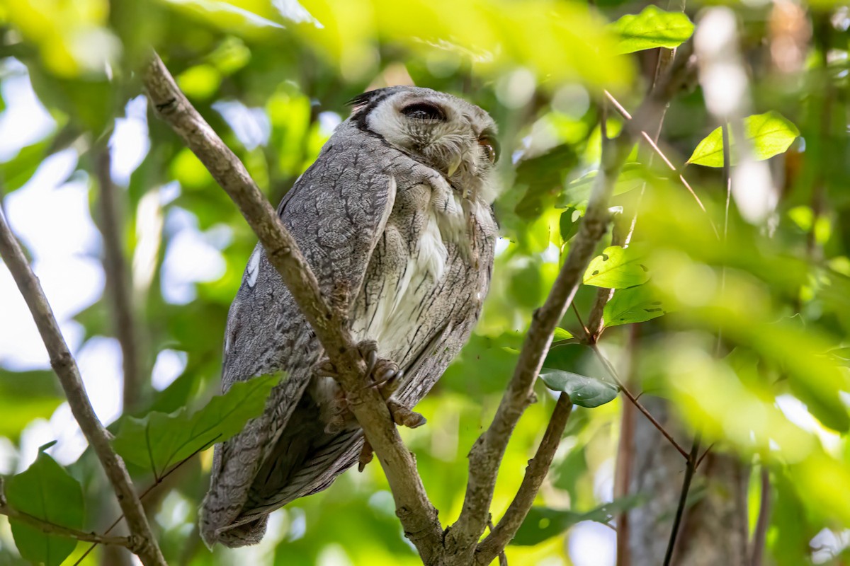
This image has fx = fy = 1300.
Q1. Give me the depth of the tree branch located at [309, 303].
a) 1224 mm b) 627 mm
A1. b)

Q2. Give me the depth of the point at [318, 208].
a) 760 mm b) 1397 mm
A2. a)

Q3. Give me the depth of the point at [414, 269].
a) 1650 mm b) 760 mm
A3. b)

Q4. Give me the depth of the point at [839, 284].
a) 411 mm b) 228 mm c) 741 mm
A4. a)

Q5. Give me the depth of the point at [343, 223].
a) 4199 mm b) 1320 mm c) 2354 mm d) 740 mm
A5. d)

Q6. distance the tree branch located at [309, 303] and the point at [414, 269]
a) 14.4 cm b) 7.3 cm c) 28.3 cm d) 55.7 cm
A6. a)

